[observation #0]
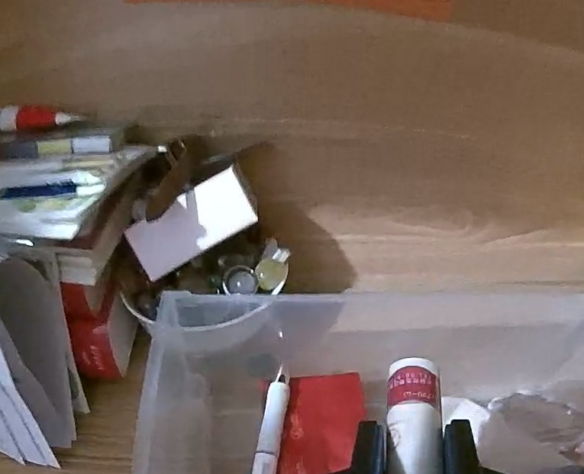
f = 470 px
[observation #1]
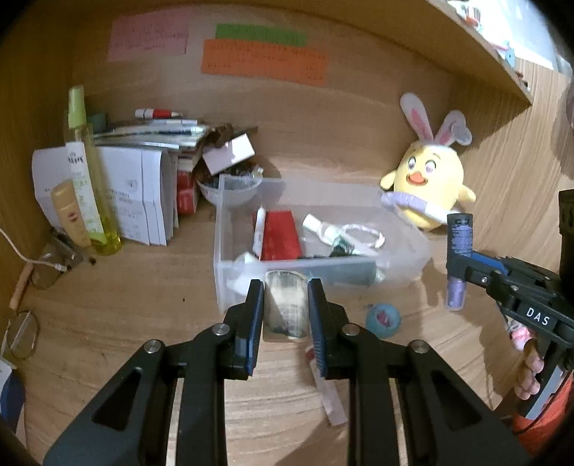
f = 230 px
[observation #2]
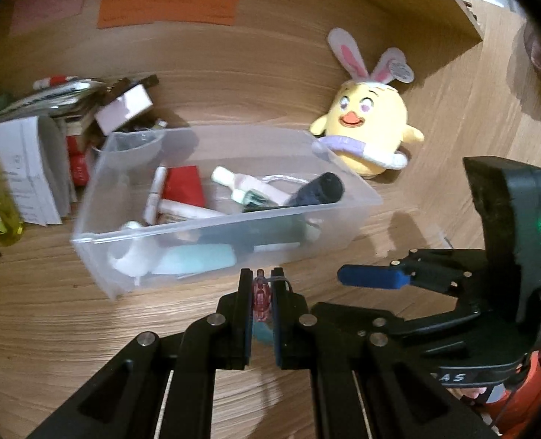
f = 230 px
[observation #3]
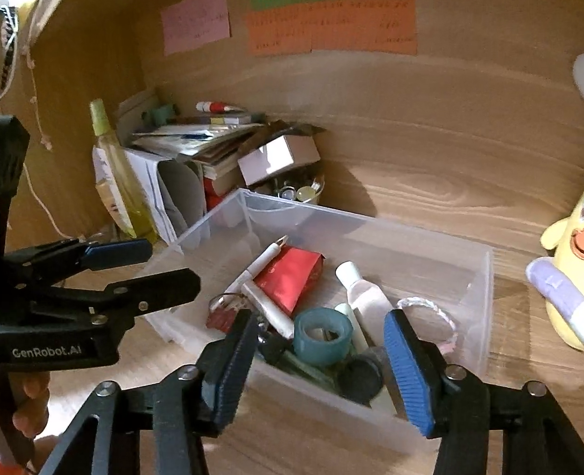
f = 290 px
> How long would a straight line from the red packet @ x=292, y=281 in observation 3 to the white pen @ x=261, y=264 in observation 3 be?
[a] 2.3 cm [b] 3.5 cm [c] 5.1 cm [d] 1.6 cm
[b] 3.5 cm
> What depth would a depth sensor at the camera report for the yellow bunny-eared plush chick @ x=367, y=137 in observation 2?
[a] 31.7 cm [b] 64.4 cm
[a] 31.7 cm
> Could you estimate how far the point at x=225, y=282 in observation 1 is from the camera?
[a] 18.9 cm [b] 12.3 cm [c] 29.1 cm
[a] 18.9 cm
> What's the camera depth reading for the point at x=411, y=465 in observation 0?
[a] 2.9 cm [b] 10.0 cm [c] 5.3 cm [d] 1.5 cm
[b] 10.0 cm
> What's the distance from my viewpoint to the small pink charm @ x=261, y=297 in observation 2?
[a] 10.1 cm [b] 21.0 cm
[a] 10.1 cm
